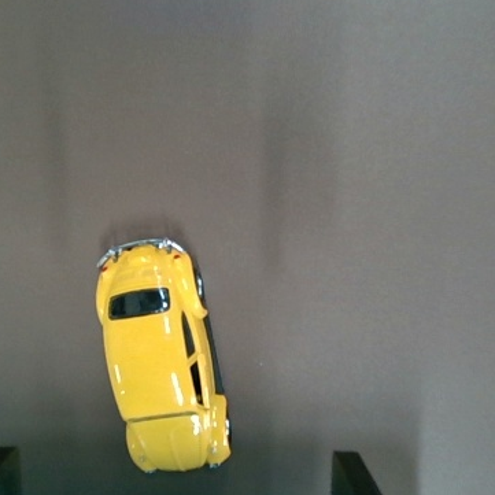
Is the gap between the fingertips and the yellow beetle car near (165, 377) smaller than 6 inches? Yes.
